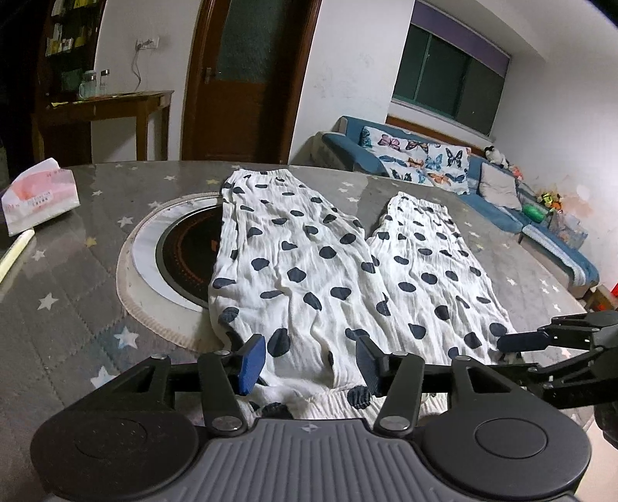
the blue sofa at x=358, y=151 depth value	1576 mm
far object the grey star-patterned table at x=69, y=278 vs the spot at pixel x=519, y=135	the spot at pixel x=519, y=135
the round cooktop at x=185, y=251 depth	291 mm
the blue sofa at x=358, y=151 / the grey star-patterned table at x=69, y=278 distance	1621 mm
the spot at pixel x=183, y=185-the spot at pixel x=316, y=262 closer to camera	the spot at pixel x=316, y=262
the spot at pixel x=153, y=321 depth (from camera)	202 mm
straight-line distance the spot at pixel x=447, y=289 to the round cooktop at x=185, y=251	296 mm
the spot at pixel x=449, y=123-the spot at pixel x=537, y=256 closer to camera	the spot at pixel x=537, y=256
